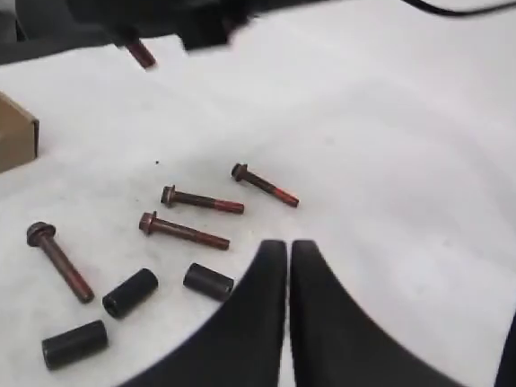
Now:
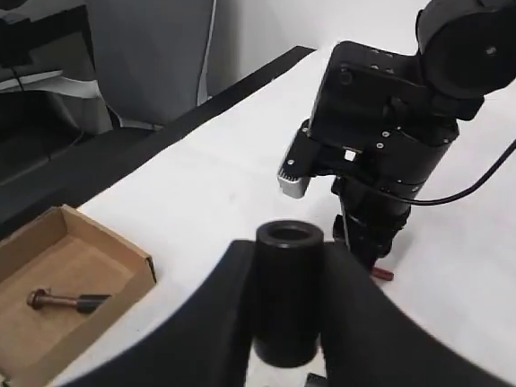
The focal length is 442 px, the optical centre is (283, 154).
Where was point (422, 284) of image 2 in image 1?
[324, 217]
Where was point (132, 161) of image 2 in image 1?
[38, 50]
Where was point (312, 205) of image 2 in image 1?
[230, 133]
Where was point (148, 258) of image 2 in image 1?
[35, 122]
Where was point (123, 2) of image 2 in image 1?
out of view
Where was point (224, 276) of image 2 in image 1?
on the gripper
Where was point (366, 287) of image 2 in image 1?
on the gripper
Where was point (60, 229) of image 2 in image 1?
out of view
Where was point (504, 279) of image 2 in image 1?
[400, 229]
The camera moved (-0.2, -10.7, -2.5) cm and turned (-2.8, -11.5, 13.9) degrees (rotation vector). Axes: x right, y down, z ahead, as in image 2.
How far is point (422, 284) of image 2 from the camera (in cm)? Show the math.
Match in image 1: (324, 217)
Lens distortion: small
Corrected for the turn = (324, 217) rotated by (2.8, 11.5, -13.9) degrees = (427, 174)
Parallax in y = 174 - 284 = -110 px
Pixels from centre = 174 - 154 = 20 px
Depth = (focal length * move down - pixels from centre * move ahead) / parallax = (442 * (-10.7) - 20 * (-2.5)) / (-110) = (-4729.4 - (-50)) / (-110) = -4679.4 / (-110) = 42.5 cm
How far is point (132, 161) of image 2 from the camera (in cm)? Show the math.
Match in image 1: (38, 50)
Lens distortion: small
Corrected for the turn = (38, 50) rotated by (2.8, 11.5, -13.9) degrees = (123, 84)
Parallax in y = 84 - 161 = -77 px
Pixels from centre = 84 - 154 = -70 px
Depth = (focal length * move down - pixels from centre * move ahead) / parallax = (442 * (-10.7) - (-70) * (-2.5)) / (-77) = (-4729.4 - 175) / (-77) = -4904.4 / (-77) = 63.7 cm
